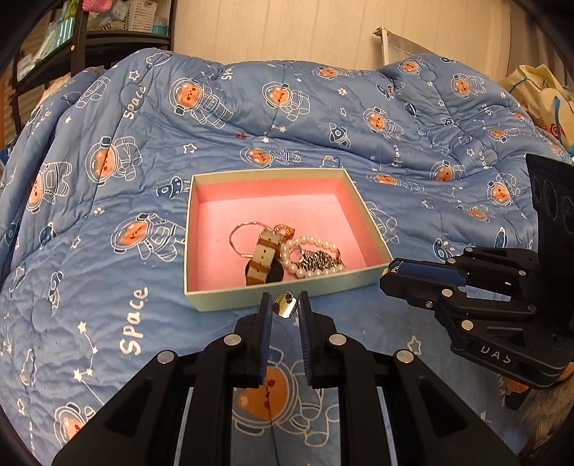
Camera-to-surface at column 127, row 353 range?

142 millimetres

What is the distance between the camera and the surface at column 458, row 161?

402 millimetres

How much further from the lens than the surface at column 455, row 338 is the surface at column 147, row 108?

204 millimetres

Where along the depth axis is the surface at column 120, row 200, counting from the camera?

277 millimetres

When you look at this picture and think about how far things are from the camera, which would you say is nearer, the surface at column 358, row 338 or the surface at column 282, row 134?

the surface at column 358, row 338

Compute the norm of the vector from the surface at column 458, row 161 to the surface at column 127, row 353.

705 millimetres

